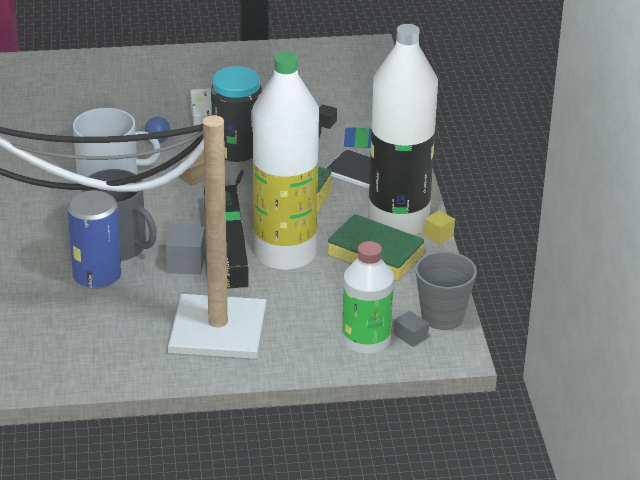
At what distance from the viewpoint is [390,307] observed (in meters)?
2.297

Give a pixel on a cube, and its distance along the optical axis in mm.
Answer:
(185, 250), 2426 mm

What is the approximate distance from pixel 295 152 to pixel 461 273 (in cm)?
27.3

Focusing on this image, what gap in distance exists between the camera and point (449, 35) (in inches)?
180.88

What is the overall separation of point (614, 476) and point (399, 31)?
2.965 ft

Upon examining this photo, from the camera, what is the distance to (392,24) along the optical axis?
182.53 inches

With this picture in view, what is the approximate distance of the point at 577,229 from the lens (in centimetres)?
301.3

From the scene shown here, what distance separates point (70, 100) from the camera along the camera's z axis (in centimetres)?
280.9

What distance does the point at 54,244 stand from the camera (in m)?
2.501

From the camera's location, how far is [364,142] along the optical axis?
8.932 ft

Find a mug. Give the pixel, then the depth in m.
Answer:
(108, 126), 2.654 m

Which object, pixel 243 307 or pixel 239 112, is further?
pixel 239 112

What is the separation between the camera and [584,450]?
3055mm

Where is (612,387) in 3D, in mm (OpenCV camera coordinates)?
(468, 236, 2851)

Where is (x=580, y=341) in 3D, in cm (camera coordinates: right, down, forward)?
(44.4, 17.3, 303.8)

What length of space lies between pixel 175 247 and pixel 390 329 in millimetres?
323

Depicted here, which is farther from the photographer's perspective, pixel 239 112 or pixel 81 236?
pixel 239 112

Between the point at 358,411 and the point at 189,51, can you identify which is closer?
the point at 189,51

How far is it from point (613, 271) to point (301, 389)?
29.12 inches
